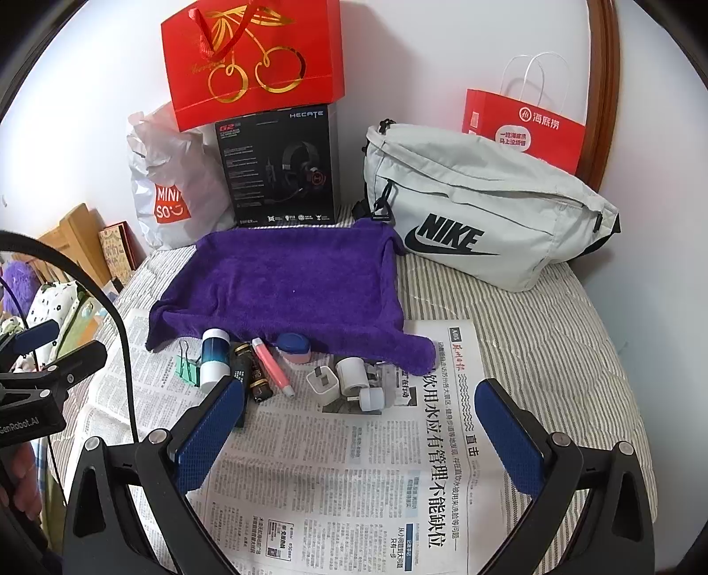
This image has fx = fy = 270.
Going straight from the surface at <489, 274> to the purple towel at <288, 283> covers 0.30 m.
The purple towel at <288, 283> appears at a camera distance of 0.38 m.
The depth of the surface at <489, 274> is 0.37 m.
The camera is separated from the surface at <241, 270> by 0.41 m.
Ranking the surface at <345, 431> and the surface at <494, 315> by depth, the farther comes out as the surface at <494, 315>.
